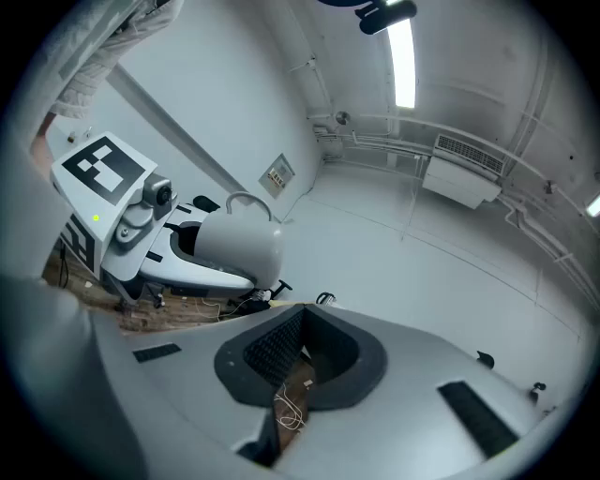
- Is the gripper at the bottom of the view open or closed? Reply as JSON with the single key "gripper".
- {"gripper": "open"}
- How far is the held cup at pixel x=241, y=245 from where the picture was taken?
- In this image, the depth of the held cup at pixel x=241, y=245 is roughly 12 cm.
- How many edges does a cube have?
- Twelve edges
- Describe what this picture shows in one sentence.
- A fisheye view from a gripper shows a pale cup-like object with a handle beside another device bearing black-and-white markers, in a white-walled room with a wooden floor.
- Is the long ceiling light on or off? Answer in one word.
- On
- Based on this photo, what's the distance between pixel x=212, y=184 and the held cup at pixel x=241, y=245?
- Taking depth into account, pixel x=212, y=184 and the held cup at pixel x=241, y=245 are 167 cm apart.
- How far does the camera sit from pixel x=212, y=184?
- The camera sees pixel x=212, y=184 at a depth of 137 cm.
